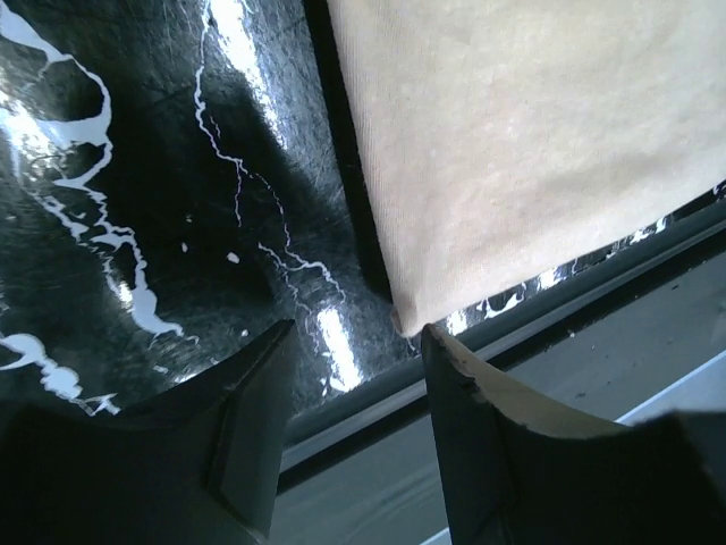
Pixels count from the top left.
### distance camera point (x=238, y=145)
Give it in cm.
The depth is 12.5 centimetres.

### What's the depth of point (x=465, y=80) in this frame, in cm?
Close to 13.5 centimetres.

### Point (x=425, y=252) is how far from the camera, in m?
It's roughly 0.157 metres from the lens.

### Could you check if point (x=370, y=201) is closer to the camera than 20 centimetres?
Yes.

